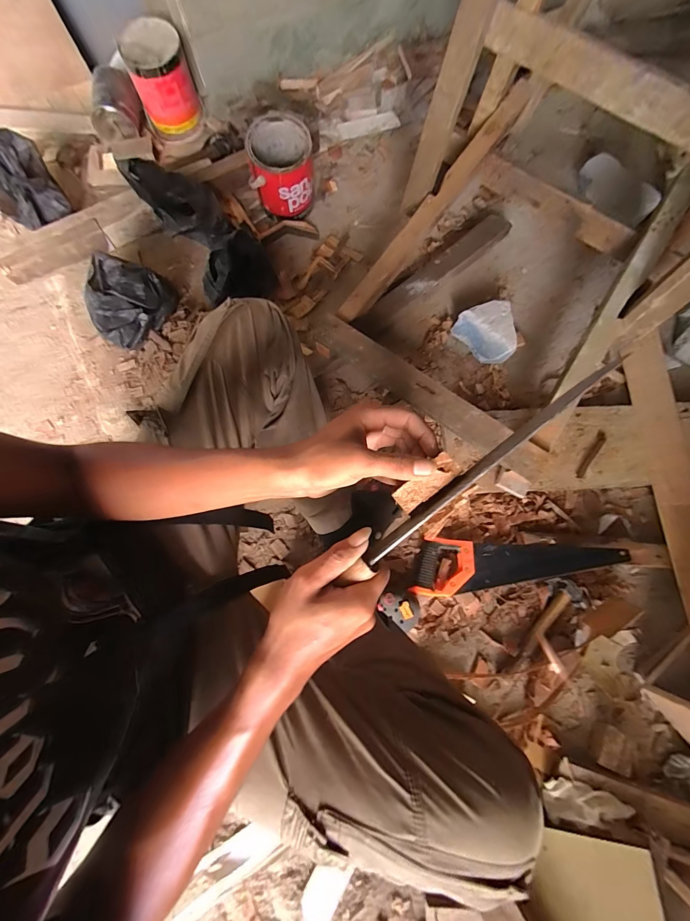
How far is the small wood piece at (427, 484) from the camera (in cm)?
29.7
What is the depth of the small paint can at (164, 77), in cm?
94.1
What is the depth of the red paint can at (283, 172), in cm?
89.7
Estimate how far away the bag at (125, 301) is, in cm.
83.3
